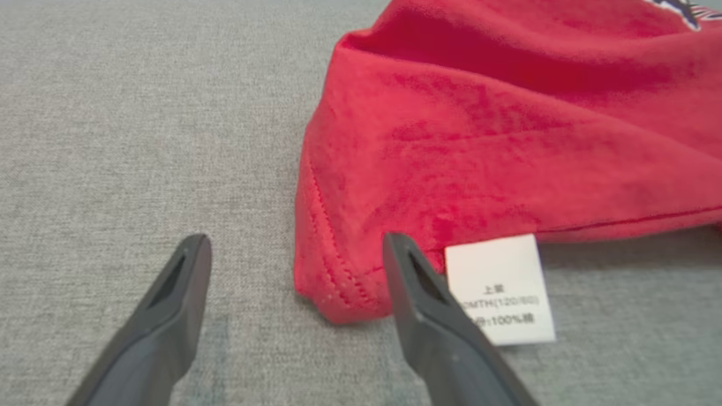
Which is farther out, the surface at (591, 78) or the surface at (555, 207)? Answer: the surface at (591, 78)
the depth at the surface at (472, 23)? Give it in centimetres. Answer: 14.6 centimetres
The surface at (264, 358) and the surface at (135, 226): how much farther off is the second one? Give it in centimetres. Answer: 2.1 centimetres
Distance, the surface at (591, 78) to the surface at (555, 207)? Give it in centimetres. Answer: 6.0 centimetres
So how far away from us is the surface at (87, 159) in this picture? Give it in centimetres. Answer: 15.7 centimetres
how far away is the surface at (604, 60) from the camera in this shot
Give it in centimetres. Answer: 16.1 centimetres
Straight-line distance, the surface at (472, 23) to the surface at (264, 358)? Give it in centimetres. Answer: 12.2 centimetres
